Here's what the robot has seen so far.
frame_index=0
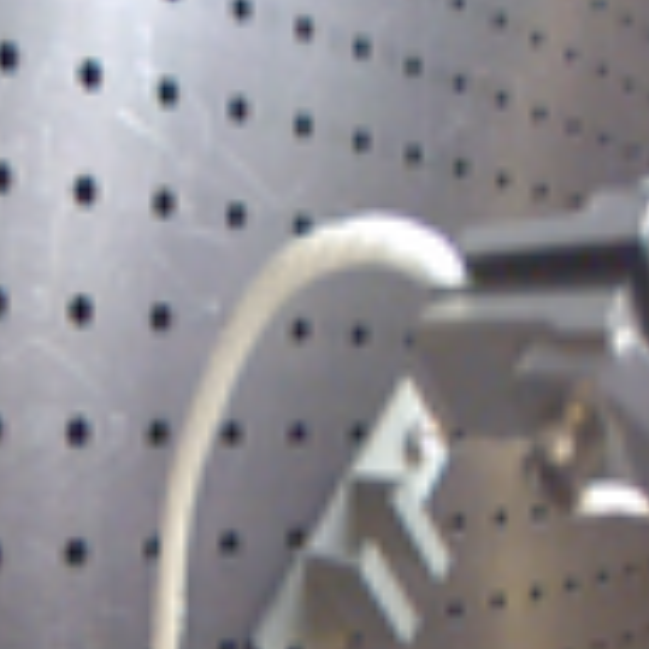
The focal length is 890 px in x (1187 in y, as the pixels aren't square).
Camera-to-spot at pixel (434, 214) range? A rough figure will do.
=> Roughly 31 cm
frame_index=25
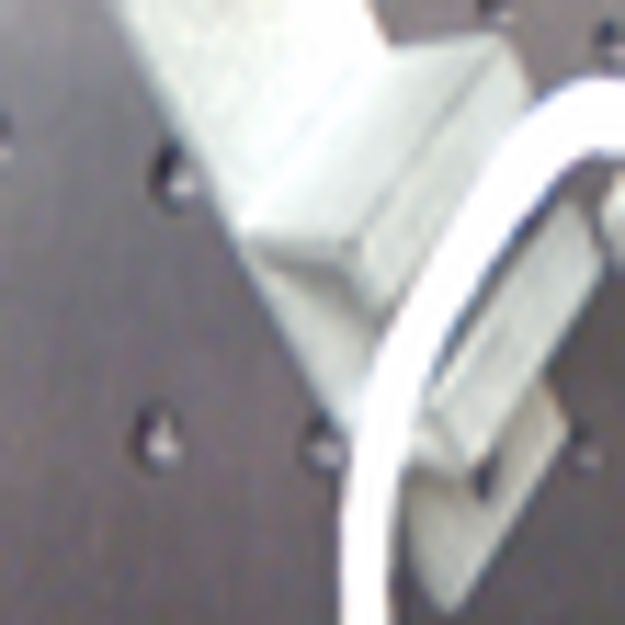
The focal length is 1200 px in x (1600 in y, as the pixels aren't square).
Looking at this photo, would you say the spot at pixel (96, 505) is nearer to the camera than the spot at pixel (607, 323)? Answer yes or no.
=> Yes
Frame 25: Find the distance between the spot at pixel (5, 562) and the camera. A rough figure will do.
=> Roughly 14 cm
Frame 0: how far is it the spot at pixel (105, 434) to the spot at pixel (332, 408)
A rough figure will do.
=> Roughly 8 cm
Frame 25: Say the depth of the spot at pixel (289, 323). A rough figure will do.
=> Roughly 15 cm
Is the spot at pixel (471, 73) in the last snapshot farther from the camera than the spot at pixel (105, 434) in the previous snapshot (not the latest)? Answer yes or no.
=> No
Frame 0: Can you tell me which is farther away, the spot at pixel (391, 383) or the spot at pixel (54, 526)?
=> The spot at pixel (391, 383)
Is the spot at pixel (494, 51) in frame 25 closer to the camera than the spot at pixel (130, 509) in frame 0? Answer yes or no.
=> Yes
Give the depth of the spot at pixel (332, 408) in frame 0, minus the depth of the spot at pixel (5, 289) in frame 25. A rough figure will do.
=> 15 cm
